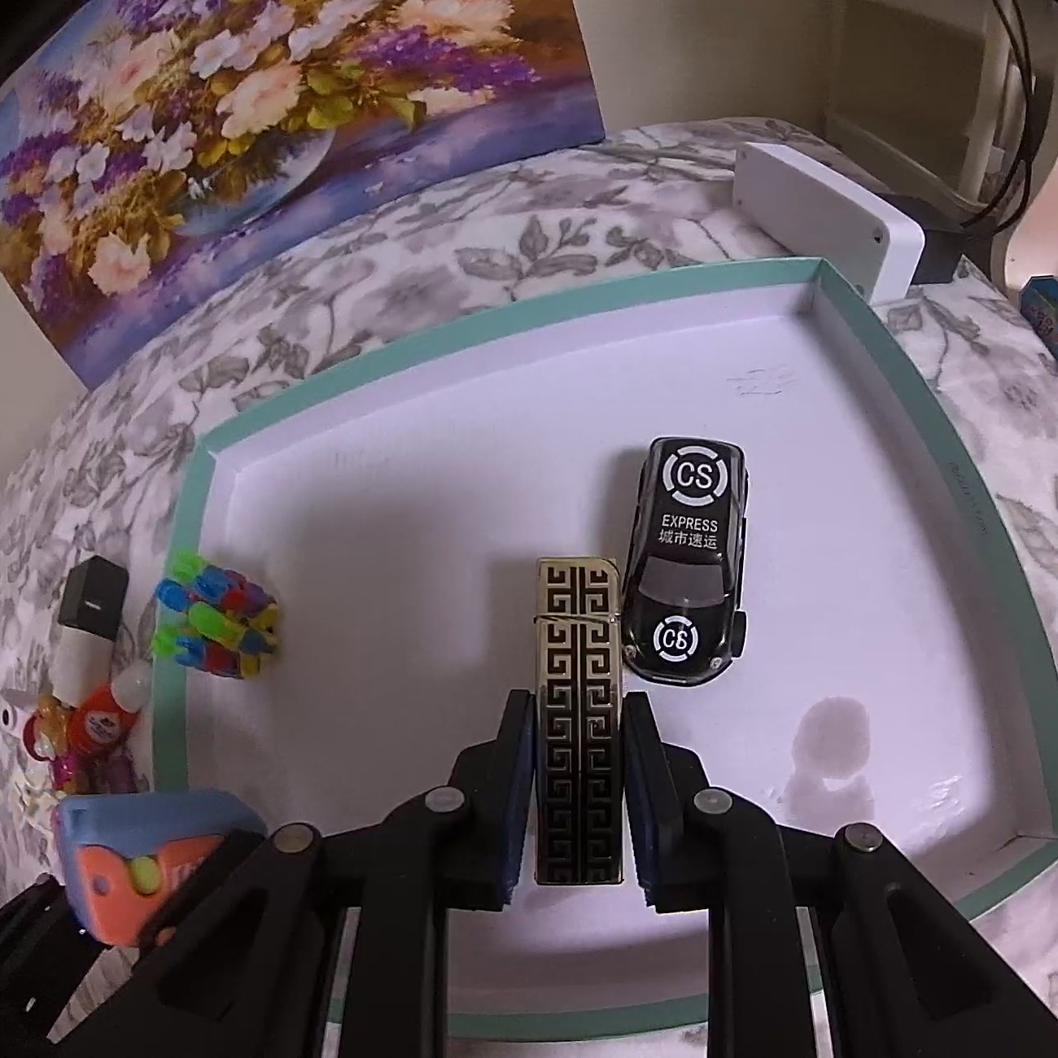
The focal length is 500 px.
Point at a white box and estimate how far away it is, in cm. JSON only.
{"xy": [824, 216], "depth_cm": 16.7}
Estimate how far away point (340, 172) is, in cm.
26.5
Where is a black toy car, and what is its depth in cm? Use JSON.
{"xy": [689, 562], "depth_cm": 12.3}
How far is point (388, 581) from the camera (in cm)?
16.6
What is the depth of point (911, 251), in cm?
14.6
